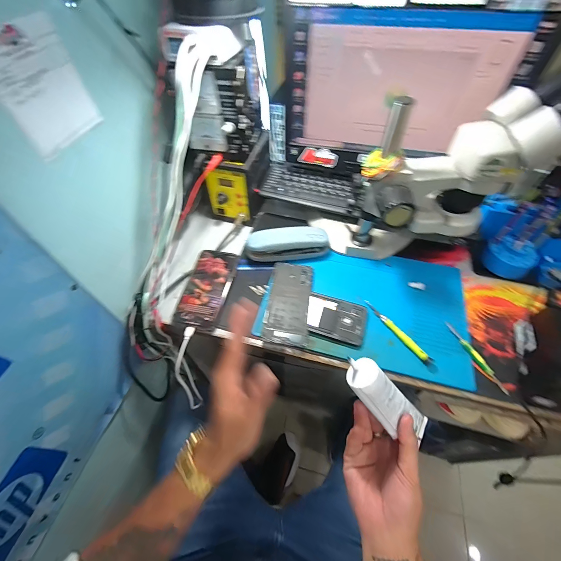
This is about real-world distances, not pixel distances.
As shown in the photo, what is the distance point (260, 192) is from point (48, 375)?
46.0 cm

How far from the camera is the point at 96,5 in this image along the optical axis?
1.059 feet

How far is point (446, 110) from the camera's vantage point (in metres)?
0.447

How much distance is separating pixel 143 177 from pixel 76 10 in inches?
7.80

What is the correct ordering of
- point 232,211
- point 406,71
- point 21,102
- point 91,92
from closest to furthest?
point 21,102 → point 91,92 → point 406,71 → point 232,211

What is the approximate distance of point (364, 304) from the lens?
478mm

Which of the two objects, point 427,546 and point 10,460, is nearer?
point 10,460

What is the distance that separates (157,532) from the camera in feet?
1.008

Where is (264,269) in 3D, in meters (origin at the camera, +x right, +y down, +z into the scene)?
(-0.031, -0.021, 0.526)

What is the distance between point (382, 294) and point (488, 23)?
397 mm

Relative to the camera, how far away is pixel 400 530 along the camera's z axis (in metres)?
0.280

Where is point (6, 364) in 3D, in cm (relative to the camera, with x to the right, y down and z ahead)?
(-30.9, 9.5, 31.1)

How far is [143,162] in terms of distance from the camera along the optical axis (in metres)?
0.447

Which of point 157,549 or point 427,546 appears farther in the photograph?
point 427,546

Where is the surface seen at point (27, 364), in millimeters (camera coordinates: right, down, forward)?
(-307, 102, 334)

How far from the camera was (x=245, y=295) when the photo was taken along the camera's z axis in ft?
1.634

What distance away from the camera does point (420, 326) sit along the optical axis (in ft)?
1.504

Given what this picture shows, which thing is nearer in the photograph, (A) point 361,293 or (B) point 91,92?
(B) point 91,92

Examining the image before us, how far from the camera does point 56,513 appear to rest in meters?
0.411

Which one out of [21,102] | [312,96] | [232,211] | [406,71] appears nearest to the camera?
[21,102]

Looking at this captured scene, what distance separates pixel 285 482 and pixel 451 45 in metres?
1.062

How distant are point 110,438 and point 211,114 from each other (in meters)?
0.587

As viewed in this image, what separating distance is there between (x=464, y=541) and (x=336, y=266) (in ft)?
3.123
